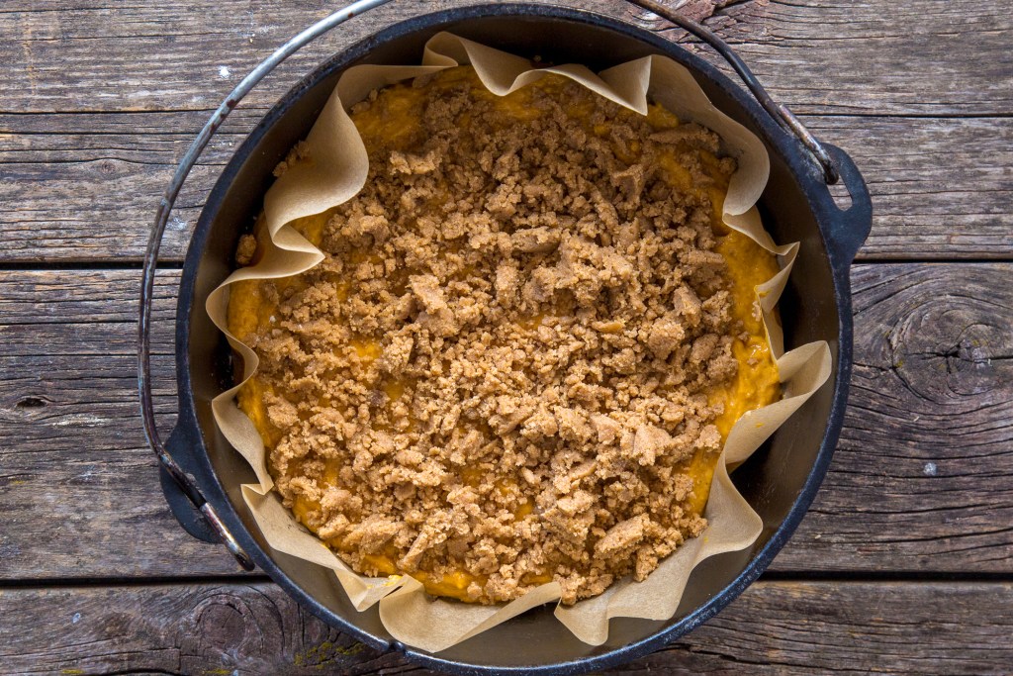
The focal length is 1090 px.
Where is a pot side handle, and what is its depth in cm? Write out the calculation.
Position in the image: (851, 216)
Endpoints: (845, 152), (848, 264)
Apparent span = √((848 - 845)² + (264 - 152)²) = 112 px
Real span ≈ 4.5 cm
Depth = focal length · real span / apparent span = 1090 · 4.5 / 112 = 43.8 cm
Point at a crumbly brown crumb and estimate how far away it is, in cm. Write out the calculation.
Position in the image: (505, 344)
Endpoints: (427, 576), (590, 93)
Apparent span = √((590 - 427)² + (576 - 93)²) = 510 px
Real span ≈ 22.7 cm
Depth = focal length · real span / apparent span = 1090 · 22.7 / 510 = 48.5 cm
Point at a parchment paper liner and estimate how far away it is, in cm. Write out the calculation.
Position in the image: (343, 184)
Endpoints: (486, 48), (577, 635)
Apparent span = √((577 - 486)² + (635 - 48)²) = 594 px
Real span ≈ 25.9 cm
Depth = focal length · real span / apparent span = 1090 · 25.9 / 594 = 47.5 cm
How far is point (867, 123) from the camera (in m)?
0.519
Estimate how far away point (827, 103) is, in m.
0.518
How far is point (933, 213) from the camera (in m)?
0.522
